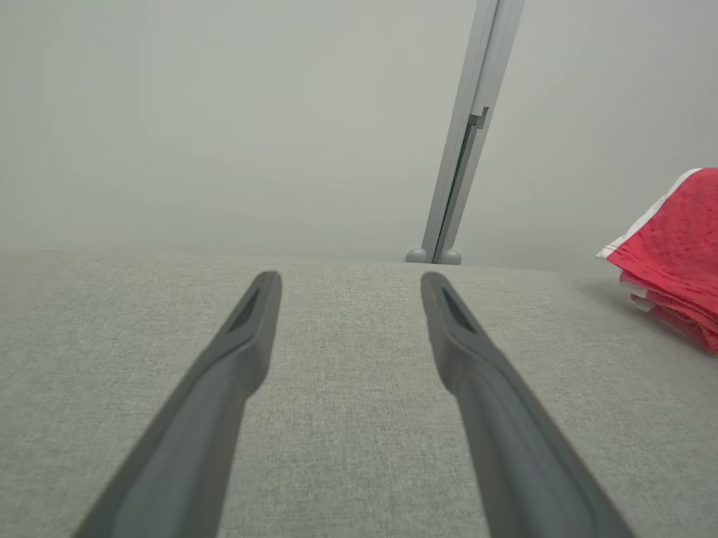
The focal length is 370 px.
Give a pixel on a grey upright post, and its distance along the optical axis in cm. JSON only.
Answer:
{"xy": [470, 128], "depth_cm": 61.2}

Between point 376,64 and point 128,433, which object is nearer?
point 128,433

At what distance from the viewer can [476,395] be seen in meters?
0.071

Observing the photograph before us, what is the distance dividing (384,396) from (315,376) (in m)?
0.044

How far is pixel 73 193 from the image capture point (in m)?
0.591

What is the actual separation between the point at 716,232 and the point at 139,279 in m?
0.495

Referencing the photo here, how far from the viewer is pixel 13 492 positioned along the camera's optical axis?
154mm

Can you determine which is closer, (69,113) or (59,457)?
(59,457)

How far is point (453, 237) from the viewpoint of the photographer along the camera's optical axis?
0.699 m

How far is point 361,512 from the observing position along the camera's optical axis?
16.4cm

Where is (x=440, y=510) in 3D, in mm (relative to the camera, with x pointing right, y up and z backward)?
(37, -110, -168)

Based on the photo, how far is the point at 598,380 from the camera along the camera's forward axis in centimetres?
25.0

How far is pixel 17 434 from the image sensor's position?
176 mm

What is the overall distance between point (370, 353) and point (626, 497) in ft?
0.512

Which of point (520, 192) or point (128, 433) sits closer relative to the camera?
point (128, 433)

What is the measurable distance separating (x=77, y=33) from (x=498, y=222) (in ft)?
2.390

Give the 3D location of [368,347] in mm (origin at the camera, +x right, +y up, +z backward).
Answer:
(7, -54, -257)

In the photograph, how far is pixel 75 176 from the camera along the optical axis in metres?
0.578
